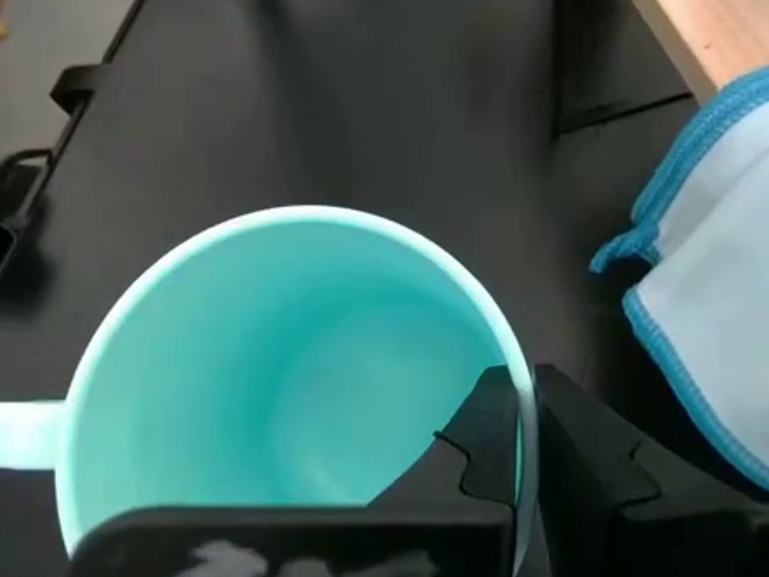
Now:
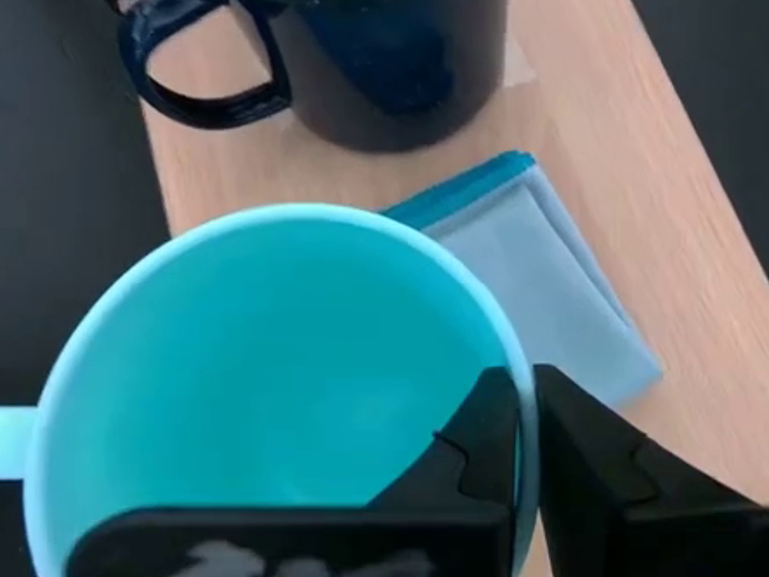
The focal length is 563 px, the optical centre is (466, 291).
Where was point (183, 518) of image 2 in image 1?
on the gripper
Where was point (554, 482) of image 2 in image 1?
on the gripper
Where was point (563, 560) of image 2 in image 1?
on the gripper
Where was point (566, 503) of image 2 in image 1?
on the gripper
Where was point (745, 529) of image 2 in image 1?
on the gripper
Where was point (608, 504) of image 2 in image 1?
on the gripper
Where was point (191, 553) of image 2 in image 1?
on the gripper
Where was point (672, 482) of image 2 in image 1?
on the gripper
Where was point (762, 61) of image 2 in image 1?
out of view
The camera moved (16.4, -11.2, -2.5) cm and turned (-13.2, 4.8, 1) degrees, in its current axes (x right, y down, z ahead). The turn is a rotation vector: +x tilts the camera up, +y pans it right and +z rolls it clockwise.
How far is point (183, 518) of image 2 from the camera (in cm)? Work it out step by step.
Match in image 1: it moves with the camera, so can't triangulate
Estimated depth ≈ 3.5 cm
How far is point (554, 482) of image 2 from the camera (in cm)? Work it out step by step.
Match in image 1: it moves with the camera, so can't triangulate
Estimated depth ≈ 8.2 cm
